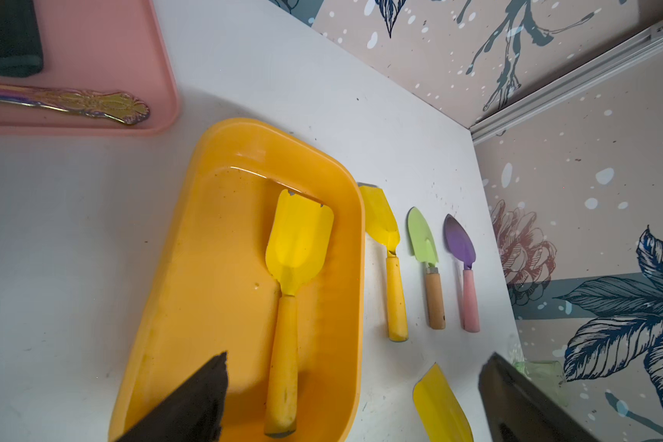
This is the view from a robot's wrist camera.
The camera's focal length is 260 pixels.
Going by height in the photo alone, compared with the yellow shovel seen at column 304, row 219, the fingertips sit lower.
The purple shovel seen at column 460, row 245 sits 49.7 centimetres from the camera.
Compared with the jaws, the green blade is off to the right.
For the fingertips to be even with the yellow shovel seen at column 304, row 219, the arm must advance 18.5 centimetres.
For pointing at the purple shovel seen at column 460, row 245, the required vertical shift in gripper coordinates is down.
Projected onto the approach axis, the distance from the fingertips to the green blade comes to 31.1 centimetres.
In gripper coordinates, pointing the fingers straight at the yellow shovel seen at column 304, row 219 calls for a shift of 5.7 centimetres to the left and 3.8 centimetres down.
